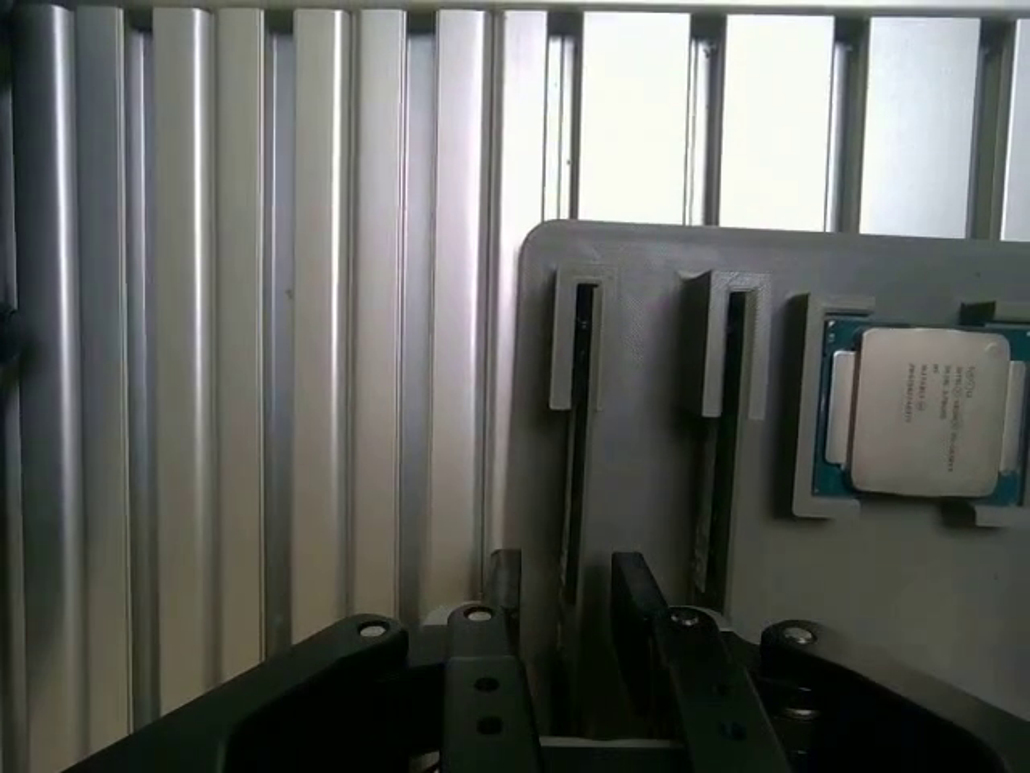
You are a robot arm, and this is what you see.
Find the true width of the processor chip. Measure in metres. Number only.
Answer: 0.038
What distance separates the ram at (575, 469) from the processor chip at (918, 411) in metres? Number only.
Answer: 0.087
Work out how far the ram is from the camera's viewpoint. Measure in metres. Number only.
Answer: 0.167
